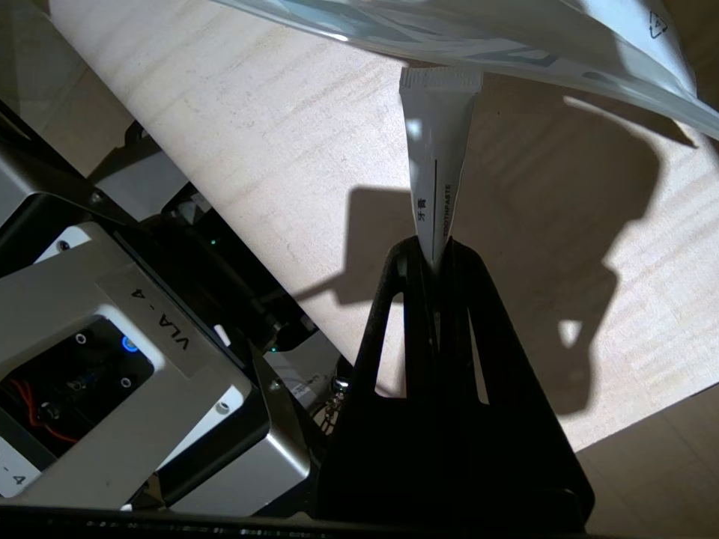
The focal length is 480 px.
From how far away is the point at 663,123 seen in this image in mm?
190

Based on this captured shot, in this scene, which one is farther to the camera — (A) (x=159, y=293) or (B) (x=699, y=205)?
(A) (x=159, y=293)

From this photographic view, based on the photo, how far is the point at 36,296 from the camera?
0.32 meters

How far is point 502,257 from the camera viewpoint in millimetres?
223

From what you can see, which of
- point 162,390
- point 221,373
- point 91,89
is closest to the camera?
point 162,390

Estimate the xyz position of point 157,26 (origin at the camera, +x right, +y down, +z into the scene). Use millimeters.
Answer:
(-91, -110, 223)

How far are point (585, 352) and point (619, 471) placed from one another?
1166mm

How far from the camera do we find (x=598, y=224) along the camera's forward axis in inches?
8.23

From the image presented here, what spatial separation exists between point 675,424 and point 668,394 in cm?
109.7

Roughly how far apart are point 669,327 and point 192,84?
0.25 meters

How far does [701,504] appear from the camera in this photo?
3.703 feet

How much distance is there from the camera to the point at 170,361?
0.37 m

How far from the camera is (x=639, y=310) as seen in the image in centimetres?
21.7

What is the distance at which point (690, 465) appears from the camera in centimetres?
110.6

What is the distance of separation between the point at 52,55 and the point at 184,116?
113.8 cm

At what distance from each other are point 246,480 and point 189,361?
0.12 meters

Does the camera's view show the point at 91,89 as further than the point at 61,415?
Yes

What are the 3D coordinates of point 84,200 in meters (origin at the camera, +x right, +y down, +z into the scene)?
(-0.224, -0.057, 0.407)

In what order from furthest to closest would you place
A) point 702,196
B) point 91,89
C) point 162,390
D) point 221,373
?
point 91,89 > point 221,373 > point 162,390 > point 702,196

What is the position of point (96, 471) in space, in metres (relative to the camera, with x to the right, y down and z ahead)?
(-0.145, 0.112, 0.275)

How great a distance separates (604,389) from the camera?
234mm

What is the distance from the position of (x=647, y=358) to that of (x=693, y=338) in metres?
0.02

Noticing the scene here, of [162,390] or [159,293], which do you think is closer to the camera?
[162,390]
